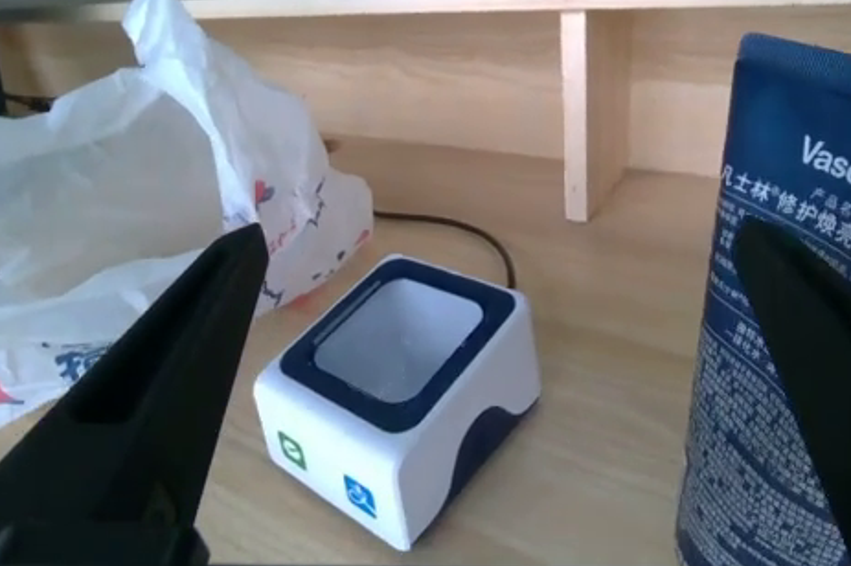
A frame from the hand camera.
In which direction, right or left, would the bag at 50,212 travel across the frame if it were brought toward the middle?
Answer:
right
To set a sponge in the same half of the image as the bag at 50,212, should the robot put it in the left or right half?
Answer:
left
